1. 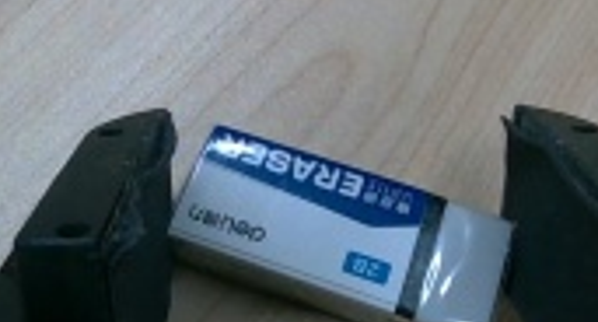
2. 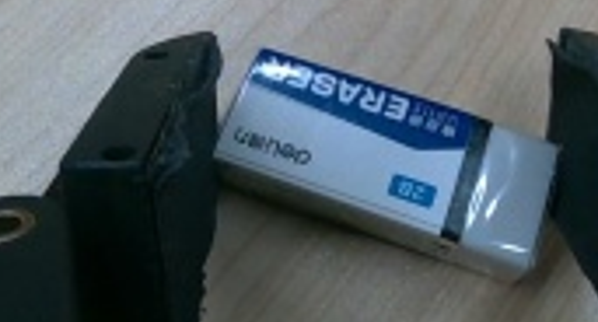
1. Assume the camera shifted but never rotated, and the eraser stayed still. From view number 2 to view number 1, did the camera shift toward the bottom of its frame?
no
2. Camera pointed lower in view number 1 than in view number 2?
no
